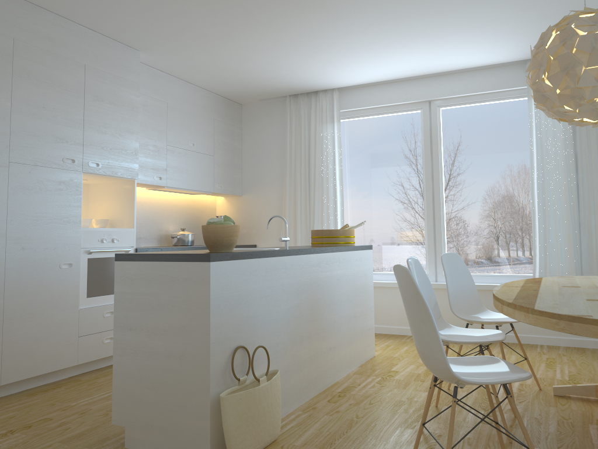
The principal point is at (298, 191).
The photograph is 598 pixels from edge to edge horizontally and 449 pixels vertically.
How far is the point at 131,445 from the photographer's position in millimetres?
2527

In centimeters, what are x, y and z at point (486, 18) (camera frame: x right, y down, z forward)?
(146, -135, 403)

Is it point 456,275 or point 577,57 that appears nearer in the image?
point 577,57

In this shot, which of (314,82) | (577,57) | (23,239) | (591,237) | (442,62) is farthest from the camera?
(314,82)

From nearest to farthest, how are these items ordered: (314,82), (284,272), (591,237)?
1. (284,272)
2. (591,237)
3. (314,82)

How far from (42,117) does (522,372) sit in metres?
3.42

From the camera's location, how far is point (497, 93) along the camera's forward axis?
5.22 metres

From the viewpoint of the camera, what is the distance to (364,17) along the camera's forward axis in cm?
399

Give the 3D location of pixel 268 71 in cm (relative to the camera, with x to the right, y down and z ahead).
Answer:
(-31, -122, 524)

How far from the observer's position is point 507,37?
14.5 ft

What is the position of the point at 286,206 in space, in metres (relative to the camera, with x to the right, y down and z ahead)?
(-0.15, 0.17, 6.03)

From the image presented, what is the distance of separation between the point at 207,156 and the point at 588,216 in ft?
12.7

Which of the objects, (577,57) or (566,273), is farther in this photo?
(566,273)

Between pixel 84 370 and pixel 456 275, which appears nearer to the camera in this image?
pixel 456 275

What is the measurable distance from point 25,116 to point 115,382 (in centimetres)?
202

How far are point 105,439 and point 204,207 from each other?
3840 millimetres

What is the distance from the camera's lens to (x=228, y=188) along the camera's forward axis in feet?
20.2

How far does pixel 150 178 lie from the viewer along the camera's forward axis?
495 centimetres

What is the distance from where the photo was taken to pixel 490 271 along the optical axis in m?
5.15

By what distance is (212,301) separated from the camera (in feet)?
7.89

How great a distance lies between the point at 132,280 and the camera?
2.60 meters

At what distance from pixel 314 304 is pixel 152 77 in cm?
292

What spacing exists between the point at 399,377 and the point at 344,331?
0.51m
